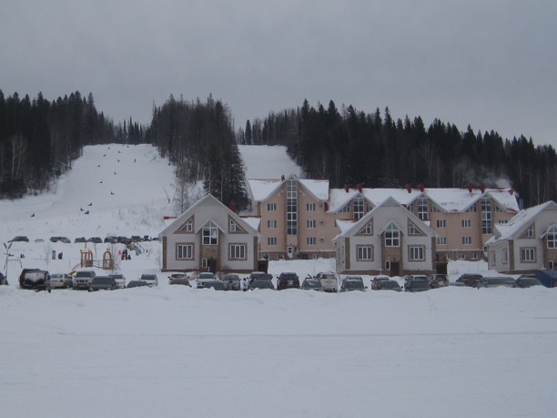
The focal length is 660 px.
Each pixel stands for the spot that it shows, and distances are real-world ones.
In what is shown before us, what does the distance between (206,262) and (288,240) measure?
1766 centimetres

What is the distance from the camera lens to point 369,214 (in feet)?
195

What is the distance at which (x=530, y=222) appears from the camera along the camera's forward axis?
205 ft

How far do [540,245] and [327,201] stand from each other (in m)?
21.4

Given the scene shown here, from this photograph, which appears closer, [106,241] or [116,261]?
[116,261]

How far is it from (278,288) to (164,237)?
19.7m

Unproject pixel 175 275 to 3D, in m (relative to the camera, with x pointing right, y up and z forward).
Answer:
(-6.61, -4.25, 42.05)

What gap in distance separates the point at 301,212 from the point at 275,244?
4554 millimetres

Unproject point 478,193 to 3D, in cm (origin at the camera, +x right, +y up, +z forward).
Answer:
(2252, 181, 7652)

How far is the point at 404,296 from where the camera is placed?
2702 centimetres

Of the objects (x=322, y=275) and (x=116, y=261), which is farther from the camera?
(x=116, y=261)

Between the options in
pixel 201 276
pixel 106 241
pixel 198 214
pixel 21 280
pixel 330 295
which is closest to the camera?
pixel 330 295

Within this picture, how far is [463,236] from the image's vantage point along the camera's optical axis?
7593 centimetres

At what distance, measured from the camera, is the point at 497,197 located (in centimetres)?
7645

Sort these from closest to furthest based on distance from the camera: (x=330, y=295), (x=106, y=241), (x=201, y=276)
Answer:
(x=330, y=295) → (x=201, y=276) → (x=106, y=241)

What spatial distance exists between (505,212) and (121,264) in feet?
144

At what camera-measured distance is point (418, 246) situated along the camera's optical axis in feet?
199

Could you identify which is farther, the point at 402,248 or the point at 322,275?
the point at 402,248

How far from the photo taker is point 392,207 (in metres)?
60.2

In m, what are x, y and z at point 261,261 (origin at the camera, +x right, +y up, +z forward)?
(-1.47, -4.52, 56.94)

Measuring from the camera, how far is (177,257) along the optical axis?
55.6m

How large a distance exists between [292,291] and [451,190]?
180 ft

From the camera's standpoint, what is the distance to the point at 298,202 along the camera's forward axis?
7268 cm
